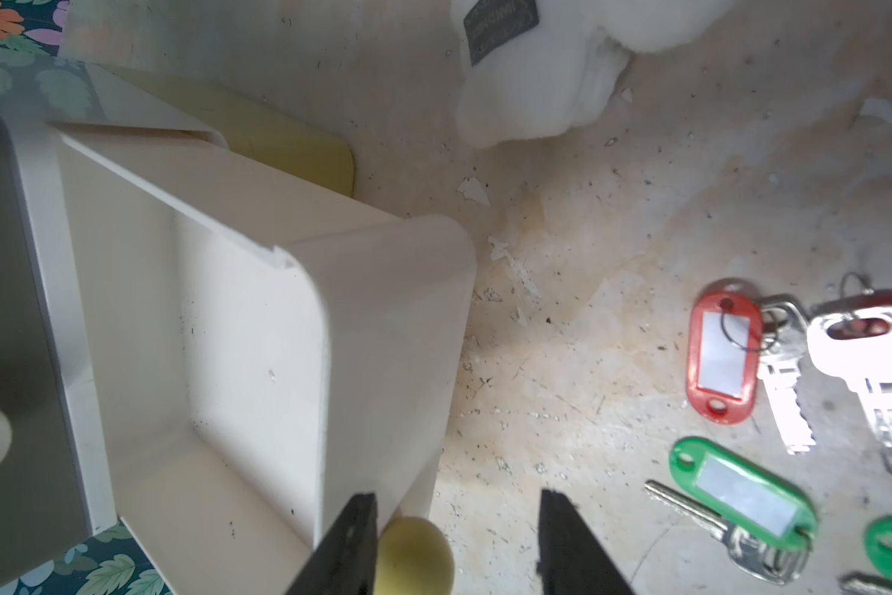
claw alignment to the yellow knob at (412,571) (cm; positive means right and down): -1, +4
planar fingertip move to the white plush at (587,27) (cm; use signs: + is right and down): +4, -10
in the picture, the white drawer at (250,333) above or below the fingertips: above
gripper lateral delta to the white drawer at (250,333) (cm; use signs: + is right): -10
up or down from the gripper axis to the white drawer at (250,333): down
